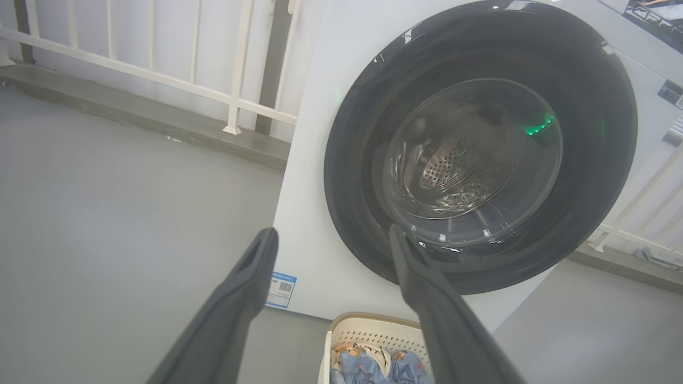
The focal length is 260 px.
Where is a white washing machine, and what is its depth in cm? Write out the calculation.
Pixel: (484, 112)
Edge pixels: (292, 145), (632, 171)
Span in pixels = sqrt((632 - 292)**2 + (171 - 145)**2) = 341 px
Actual span ~ 54.0 cm
Depth = focal length * actual span / span in pixels = 260 * 54.0 / 341 = 41.2 cm
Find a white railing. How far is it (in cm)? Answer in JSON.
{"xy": [136, 72], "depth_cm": 114.8}
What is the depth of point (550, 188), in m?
0.448
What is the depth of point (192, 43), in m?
1.103
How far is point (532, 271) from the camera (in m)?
0.492
